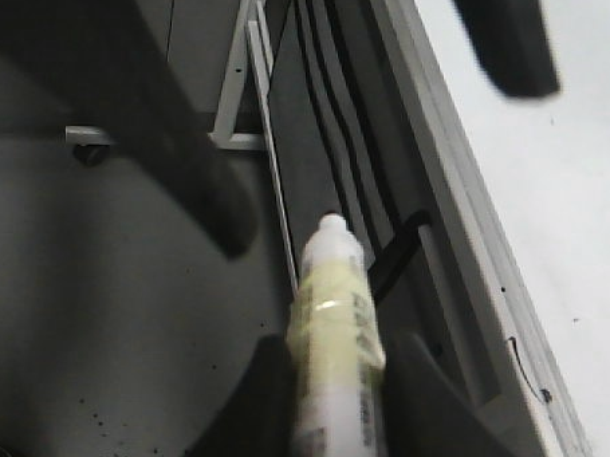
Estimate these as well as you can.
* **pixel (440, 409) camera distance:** 0.087 meters
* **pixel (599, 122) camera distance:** 0.330 meters
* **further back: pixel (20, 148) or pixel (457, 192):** pixel (20, 148)
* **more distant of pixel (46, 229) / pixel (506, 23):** pixel (46, 229)
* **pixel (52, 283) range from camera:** 1.288 meters
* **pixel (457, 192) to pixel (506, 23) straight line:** 0.248 meters
